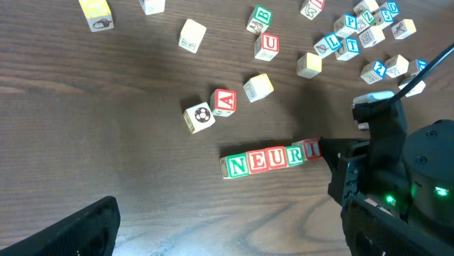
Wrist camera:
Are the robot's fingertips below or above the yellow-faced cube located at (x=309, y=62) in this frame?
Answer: Below
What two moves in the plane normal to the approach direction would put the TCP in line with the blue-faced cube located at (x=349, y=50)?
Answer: Right by 224 millimeters / up by 15 millimeters
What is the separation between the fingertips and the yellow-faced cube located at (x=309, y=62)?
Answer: About 351 millimeters
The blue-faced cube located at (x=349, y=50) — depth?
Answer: About 425 millimeters
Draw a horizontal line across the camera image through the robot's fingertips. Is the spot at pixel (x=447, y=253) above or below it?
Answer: Below
